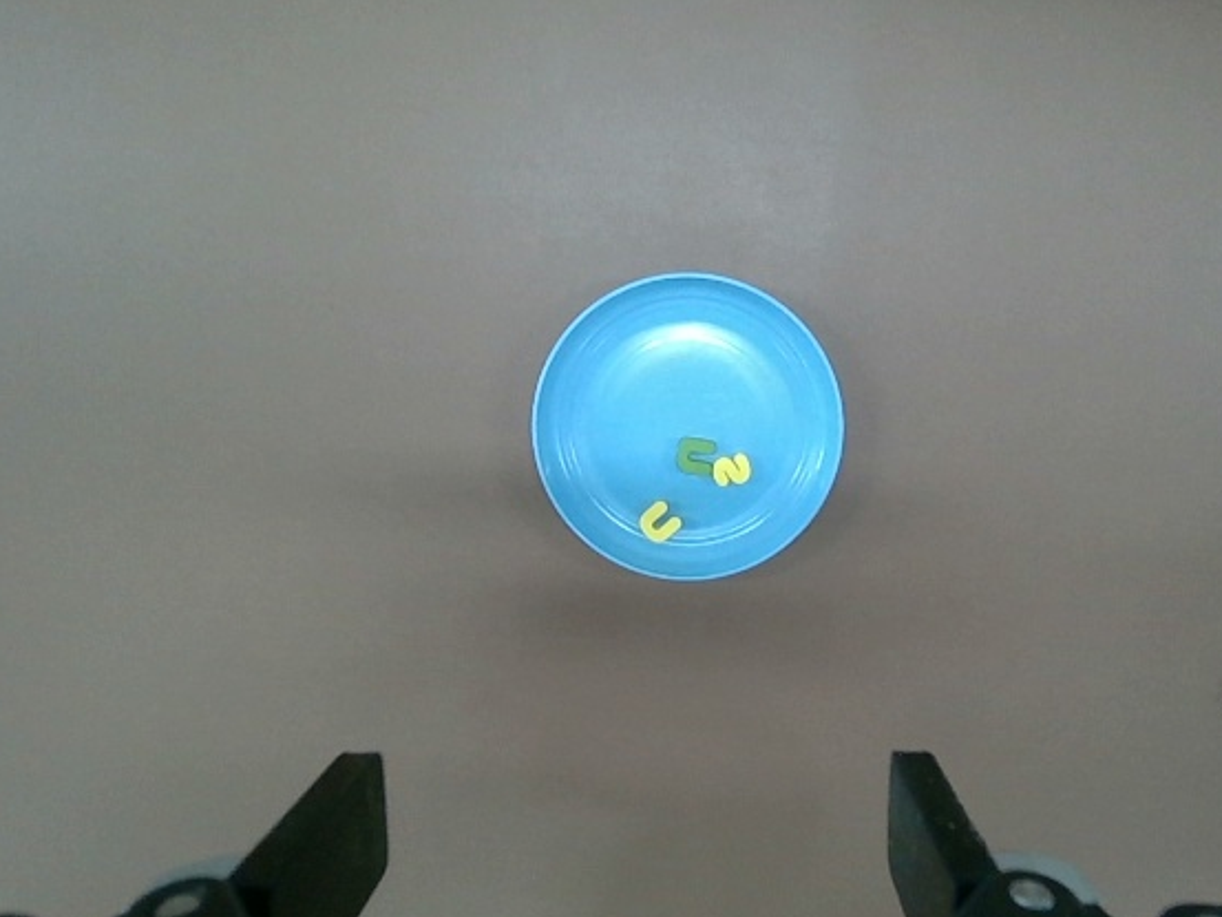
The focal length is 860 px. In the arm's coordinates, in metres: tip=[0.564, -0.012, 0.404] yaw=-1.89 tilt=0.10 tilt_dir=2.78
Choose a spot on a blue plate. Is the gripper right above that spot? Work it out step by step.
Blue plate: at (690, 354)
Where the gripper would land: (680, 427)
Offset right in the picture ≈ 0.007 m
Offset up in the picture ≈ 0.048 m
Picture right, in the arm's axes = (cos(yaw), sin(yaw)) = (cos(-1.89), sin(-1.89)) = (-0.314, -0.949)
Picture up, in the arm's axes = (-sin(yaw), cos(yaw)) = (0.949, -0.314)
Move = offset right · picture right + offset up · picture up = 0.007 · (-0.314, -0.949) + 0.048 · (0.949, -0.314) = (0.043, -0.022) m
New position = tip + move = (0.564, -0.012) + (0.043, -0.022) = (0.607, -0.034) m
Distance to move = √(0.043² + (-0.022)²) = 0.048 m
Lined up (within 0.02 m)? 0.048 ≥ 0.02, so no
